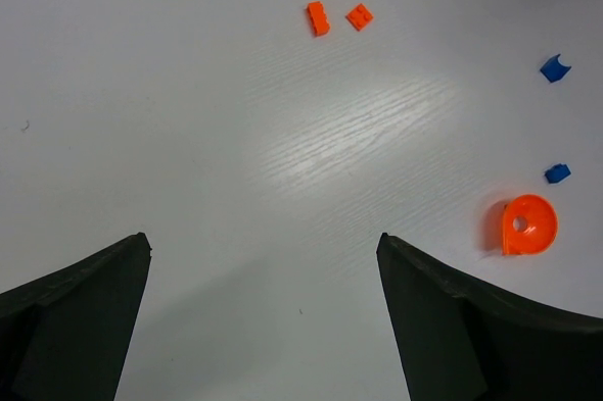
Q1. Do I correct left or right to get aligned with the small orange two-stud brick near column 361, row 15?
A1. right

Q2. How far does the hand need to go straight ahead to be even with the small orange two-stud brick near column 361, row 15? Give it in centimetres. Digits only.
A2. 22.8

